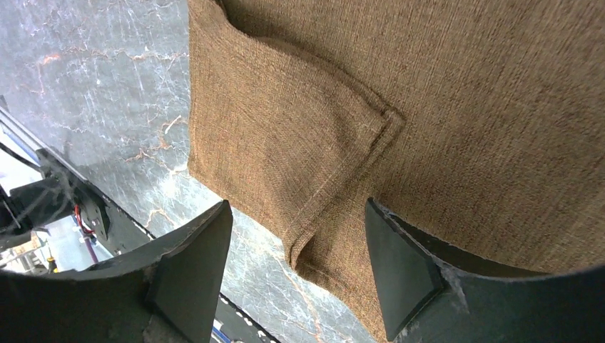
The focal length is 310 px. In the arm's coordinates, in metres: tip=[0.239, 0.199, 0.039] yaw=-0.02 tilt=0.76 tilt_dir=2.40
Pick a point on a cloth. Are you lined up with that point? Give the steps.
Cloth: at (419, 103)
Going straight down, the gripper lands at: (309, 199)
Error right in the picture: about 0.042 m
Error up in the picture: about 0.051 m
Picture right, in the arm's axes = (cos(yaw), sin(yaw)) = (cos(-0.02), sin(-0.02)) = (1.000, -0.020)
Picture up, in the arm's axes = (-sin(yaw), cos(yaw)) = (0.020, 1.000)
Move = error right * picture right + error up * picture up = 0.042 * (1.000, -0.020) + 0.051 * (0.020, 1.000) = (0.043, 0.050) m
Goal = tip + move = (0.239, 0.199) + (0.043, 0.050) = (0.282, 0.249) m
Length of the move = sqrt(0.043^2 + 0.050^2) = 0.066 m
Lined up (within 0.02 m)? 0.066 >= 0.02, so no
